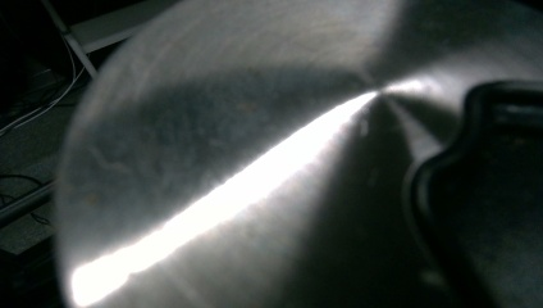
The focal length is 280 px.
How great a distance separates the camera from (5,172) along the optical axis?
4.527ft

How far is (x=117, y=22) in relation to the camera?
5.065ft

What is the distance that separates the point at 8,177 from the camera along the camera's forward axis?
4.443 feet

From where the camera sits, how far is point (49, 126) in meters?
1.545

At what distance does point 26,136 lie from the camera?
1.510 meters

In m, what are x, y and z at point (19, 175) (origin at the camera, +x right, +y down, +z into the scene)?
(-1.250, 0.103, 1.369)

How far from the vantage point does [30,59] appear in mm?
1765

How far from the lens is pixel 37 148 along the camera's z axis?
146.3cm

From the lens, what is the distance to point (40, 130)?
5.023ft

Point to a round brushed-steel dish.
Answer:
(224,159)
